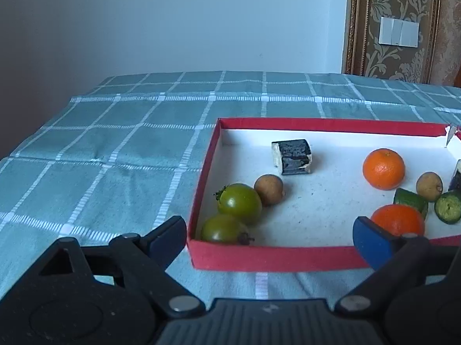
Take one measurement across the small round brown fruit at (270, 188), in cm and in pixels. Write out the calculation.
Actual size: about 2.7 cm
Edge pixels: (263, 175), (278, 202)
Apparent size = sqrt((278 - 263)^2 + (202 - 175)^2) = 31 px
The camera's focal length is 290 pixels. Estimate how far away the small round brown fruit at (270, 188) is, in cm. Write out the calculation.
Distance from the camera = focal length * actual size / apparent size = 290 * 2.7 / 31 = 25.3 cm
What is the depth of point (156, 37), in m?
0.740
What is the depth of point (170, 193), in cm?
26.9
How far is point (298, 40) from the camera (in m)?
0.858
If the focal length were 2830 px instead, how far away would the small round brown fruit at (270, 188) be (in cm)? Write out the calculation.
Distance from the camera = focal length * actual size / apparent size = 2830 * 2.7 / 31 = 246.5 cm
